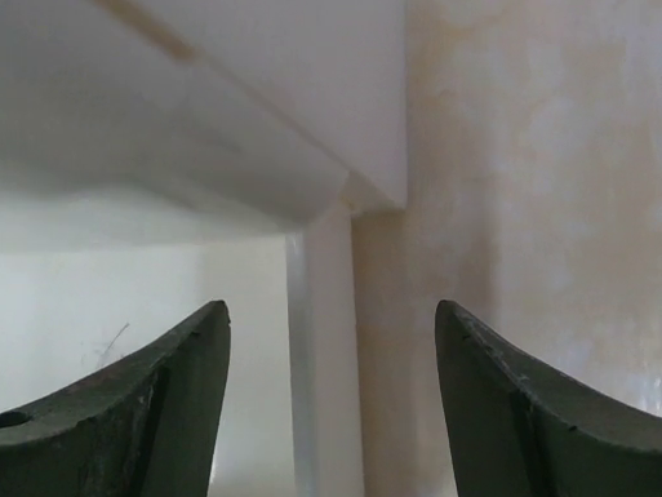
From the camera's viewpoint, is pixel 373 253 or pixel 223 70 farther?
pixel 373 253

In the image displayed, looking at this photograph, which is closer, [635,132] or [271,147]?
[271,147]

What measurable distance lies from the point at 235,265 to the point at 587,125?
0.147 metres

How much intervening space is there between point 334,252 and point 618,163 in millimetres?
106

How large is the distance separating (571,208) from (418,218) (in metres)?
0.055

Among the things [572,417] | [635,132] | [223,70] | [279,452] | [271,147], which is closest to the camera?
[572,417]

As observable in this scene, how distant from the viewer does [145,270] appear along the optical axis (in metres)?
0.246

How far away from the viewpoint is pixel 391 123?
0.648 ft

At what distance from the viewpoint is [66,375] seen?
256 mm

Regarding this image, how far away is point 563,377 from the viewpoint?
94 millimetres

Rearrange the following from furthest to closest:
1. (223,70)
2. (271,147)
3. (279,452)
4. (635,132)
(279,452), (635,132), (271,147), (223,70)

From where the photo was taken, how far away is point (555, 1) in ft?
0.669

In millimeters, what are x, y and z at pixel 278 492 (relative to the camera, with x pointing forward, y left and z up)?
(222, 21, -96)

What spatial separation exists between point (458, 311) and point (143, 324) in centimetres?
16.0

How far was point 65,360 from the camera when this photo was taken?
0.841 ft

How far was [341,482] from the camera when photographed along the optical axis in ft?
0.592

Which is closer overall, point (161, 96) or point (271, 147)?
point (161, 96)

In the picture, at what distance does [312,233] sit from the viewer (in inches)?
6.58

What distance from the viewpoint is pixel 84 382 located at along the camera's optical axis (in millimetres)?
91

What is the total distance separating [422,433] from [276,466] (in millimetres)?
60

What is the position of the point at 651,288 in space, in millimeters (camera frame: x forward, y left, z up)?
(188, -110, -14)

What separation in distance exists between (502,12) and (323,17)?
100 mm

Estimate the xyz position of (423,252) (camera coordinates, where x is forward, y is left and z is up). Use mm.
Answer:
(212, -35, -1)
